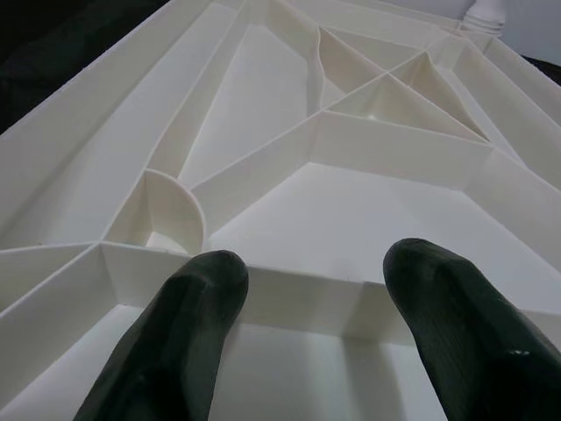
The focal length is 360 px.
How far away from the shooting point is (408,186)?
0.197 meters

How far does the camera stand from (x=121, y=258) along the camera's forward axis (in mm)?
102

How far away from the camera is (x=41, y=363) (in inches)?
3.86

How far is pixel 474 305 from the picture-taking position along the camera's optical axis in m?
0.065

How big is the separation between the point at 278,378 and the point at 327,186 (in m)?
0.098

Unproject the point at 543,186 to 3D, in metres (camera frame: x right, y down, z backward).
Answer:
(0.126, -0.013, -0.177)

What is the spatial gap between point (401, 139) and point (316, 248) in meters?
0.079

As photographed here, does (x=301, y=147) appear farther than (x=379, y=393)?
Yes

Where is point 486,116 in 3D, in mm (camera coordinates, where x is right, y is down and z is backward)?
(157, -77, -283)

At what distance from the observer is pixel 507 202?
0.611ft

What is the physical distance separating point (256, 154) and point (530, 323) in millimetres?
119

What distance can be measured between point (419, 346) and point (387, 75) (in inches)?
7.41

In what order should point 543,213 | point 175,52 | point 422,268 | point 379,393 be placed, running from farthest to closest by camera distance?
point 175,52 → point 543,213 → point 379,393 → point 422,268

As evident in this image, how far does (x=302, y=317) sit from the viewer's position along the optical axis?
0.402 feet

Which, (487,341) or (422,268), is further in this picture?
(422,268)

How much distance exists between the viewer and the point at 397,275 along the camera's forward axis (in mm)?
94

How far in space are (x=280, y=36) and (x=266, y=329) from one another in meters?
0.259

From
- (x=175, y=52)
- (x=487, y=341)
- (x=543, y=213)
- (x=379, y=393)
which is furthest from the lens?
(x=175, y=52)

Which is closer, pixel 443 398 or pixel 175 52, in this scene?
pixel 443 398

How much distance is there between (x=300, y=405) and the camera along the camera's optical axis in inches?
4.34

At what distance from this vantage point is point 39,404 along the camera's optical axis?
0.094m

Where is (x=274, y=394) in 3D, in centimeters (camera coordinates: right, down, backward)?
(-0.4, 5.6, -11.1)

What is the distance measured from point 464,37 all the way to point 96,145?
1.227 feet
